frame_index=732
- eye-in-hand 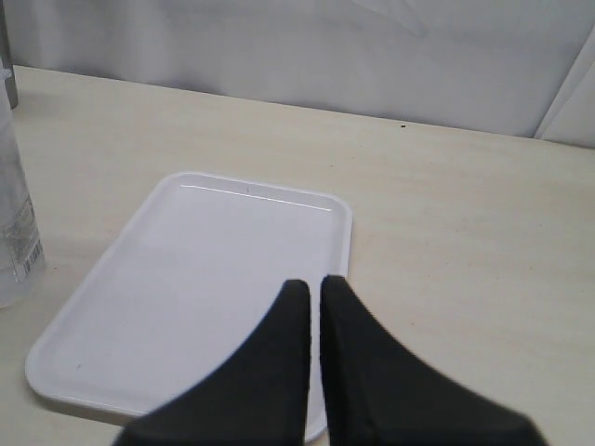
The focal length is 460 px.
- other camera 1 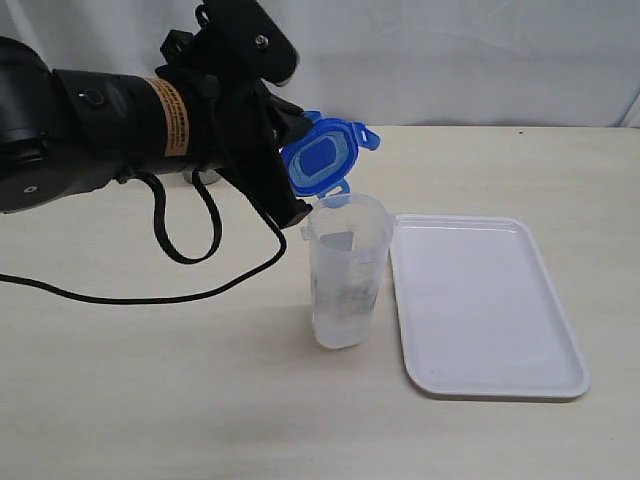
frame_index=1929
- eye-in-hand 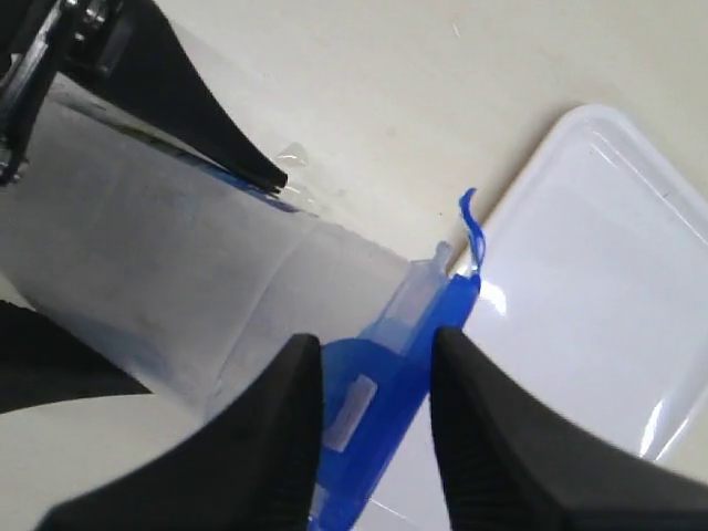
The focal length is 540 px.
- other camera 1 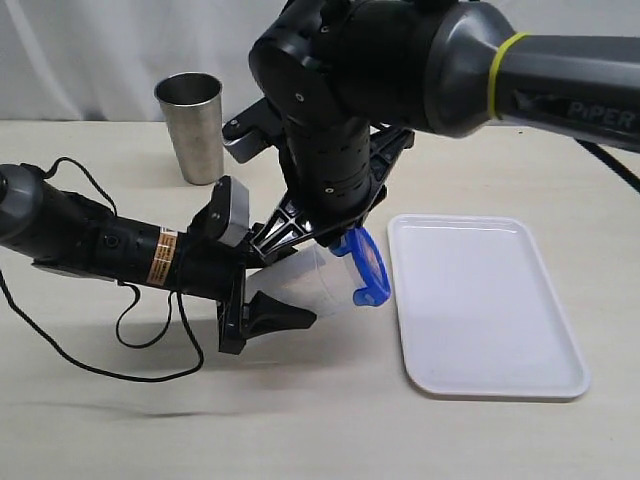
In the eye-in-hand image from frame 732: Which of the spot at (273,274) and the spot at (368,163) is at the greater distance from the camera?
the spot at (368,163)
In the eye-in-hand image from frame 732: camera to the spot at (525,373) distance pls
approx. 338 mm
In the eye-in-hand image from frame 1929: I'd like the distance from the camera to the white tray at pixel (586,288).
approx. 318 mm
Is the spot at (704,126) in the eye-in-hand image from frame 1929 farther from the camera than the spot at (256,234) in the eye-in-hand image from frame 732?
no
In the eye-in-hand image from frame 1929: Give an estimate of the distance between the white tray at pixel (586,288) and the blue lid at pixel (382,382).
approx. 236 mm
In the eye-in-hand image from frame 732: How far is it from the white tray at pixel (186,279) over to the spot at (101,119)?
approx. 326 mm
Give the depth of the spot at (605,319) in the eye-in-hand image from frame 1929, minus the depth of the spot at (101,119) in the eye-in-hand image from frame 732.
-276 mm
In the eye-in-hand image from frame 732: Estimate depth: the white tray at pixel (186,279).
approx. 378 mm
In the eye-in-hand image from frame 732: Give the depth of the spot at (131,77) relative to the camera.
approx. 717 mm
